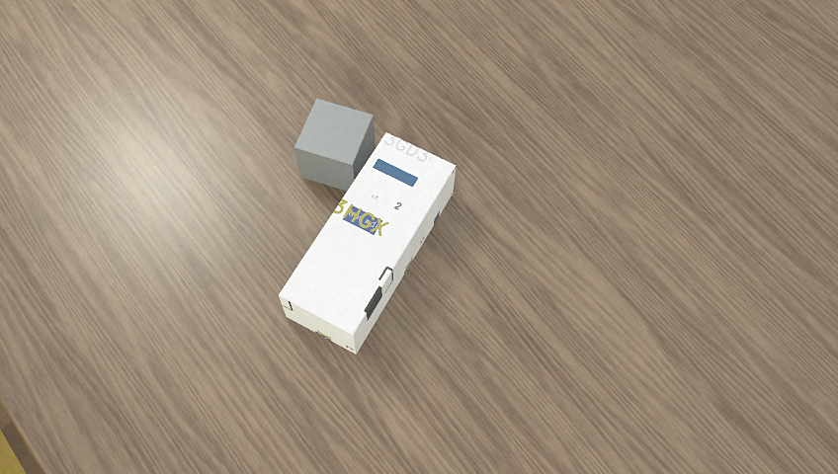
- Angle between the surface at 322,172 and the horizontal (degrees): 90 degrees
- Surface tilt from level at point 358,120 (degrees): 0 degrees
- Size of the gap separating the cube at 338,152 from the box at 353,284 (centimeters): 0.7 centimeters
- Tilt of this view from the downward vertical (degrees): 25 degrees
